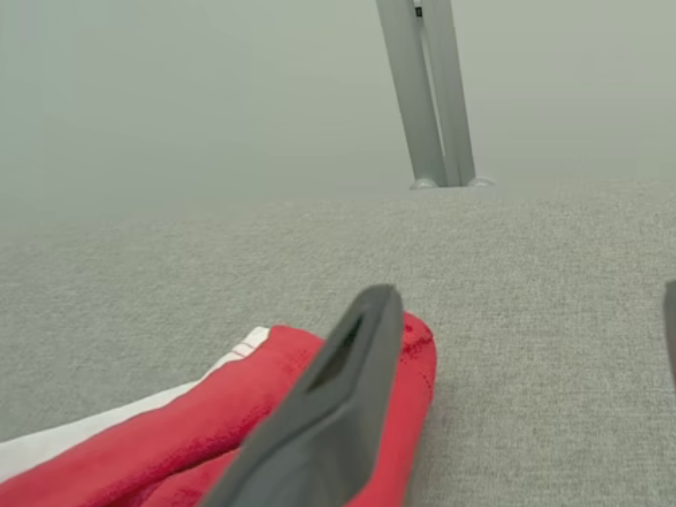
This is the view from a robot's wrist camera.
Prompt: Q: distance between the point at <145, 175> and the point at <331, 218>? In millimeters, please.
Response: 523 mm

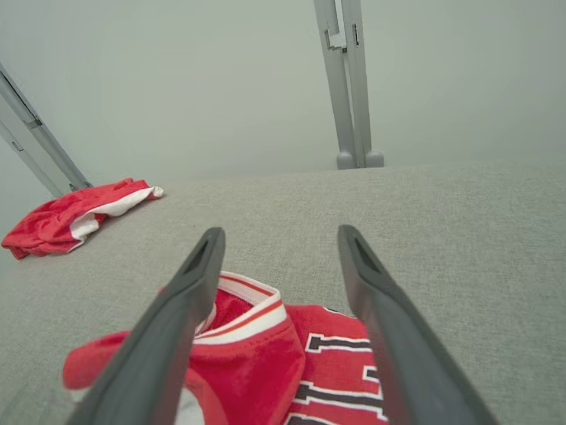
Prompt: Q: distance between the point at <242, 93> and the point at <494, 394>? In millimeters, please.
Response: 686 mm

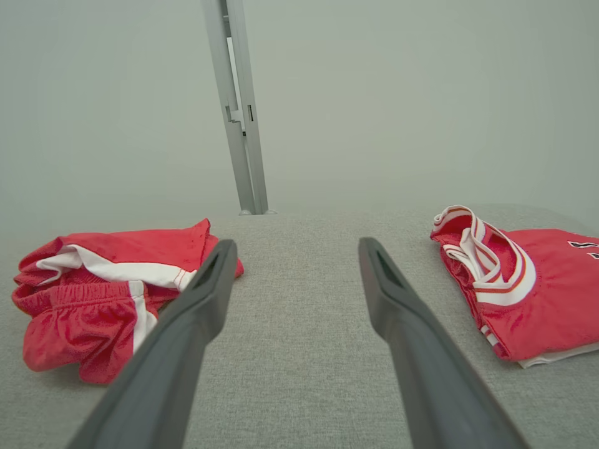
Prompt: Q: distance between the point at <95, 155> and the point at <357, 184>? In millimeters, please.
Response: 675 mm

